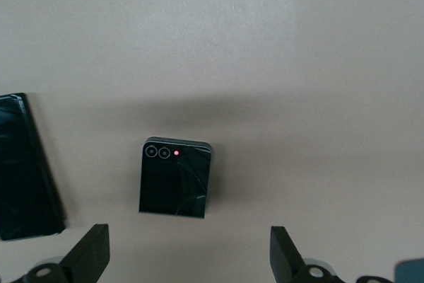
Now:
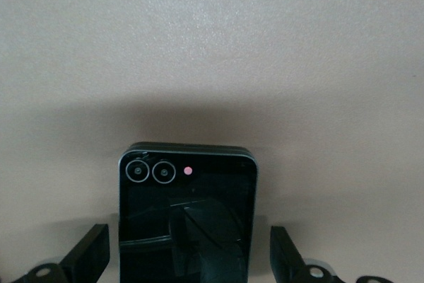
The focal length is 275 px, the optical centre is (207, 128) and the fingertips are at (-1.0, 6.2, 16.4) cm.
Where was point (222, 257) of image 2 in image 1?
[191, 197]
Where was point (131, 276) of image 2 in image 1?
[145, 204]
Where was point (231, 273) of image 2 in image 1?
[196, 207]
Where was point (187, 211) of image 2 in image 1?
[174, 172]
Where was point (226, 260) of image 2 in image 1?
[194, 199]
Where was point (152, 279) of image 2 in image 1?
[156, 206]
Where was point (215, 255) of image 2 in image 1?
[188, 196]
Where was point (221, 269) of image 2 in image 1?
[190, 204]
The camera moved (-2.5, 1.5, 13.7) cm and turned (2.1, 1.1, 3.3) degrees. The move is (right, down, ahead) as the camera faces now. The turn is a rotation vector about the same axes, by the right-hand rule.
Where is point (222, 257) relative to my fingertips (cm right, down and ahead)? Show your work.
In image 1: (191, 197)
Lens distortion: small
Without the rotation = (191, 197) rotated by (-2.1, -1.1, -3.3) degrees = (190, 209)
Disparity in y = 209 − 257 = -48 px
Pixels from centre = 209 − 128 = 81 px
Depth = (focal length × move down − pixels from centre × move ahead) / disparity = (275 × 1.5 − 81 × 13.7) / (-48) = (412.5 − 1109.7) / (-48) = -697.2 / (-48) = 14.5 cm
Right of the camera = (x − centre x) × depth / focal length = (222 − 207) × 14.5 / 275 = 0.8 cm
Down from the camera = (y − centre y) × depth / focal length = (257 − 128) × 14.5 / 275 = 6.8 cm
From the fingertips = (right, down, depth) − fingertips = (0.8, 6.8, 14.5) − (-1.0, 6.2, 16.4) = (1.8, 0.6, -1.9) cm
Between the fingers? yes
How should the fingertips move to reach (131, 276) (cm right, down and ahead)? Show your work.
In image 1: (145, 204)
Lens distortion: small
Without the rotation = (145, 204) rotated by (-2.1, -1.1, -3.3) degrees = (144, 219)
Disparity in y = 219 − 276 = -57 px
Pixels from centre = 219 − 128 = 91 px
Depth = (focal length × move down − pixels from centre × move ahead) / disparity = (275 × 1.5 − 91 × 13.7) / (-57) = (412.5 − 1246.7) / (-57) = -834.2 / (-57) = 14.6 cm
Right of the camera ≈ -4.2 cm
Down from the camera ≈ 7.9 cm
From the fingertips = (right, down, depth) − fingertips = (-4.2, 7.9, 14.6) − (-1.0, 6.2, 16.4) = (-3.2, 1.7, -1.8) cm
Between the fingers? maybe
